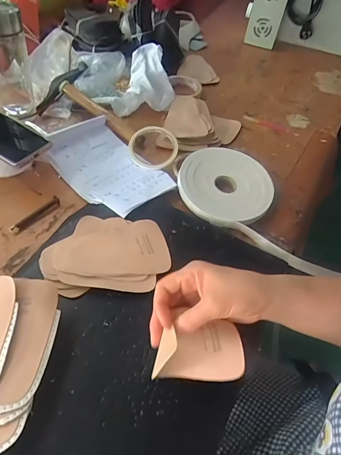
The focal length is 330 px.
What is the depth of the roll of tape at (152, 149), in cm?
60.8
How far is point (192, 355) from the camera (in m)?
0.322
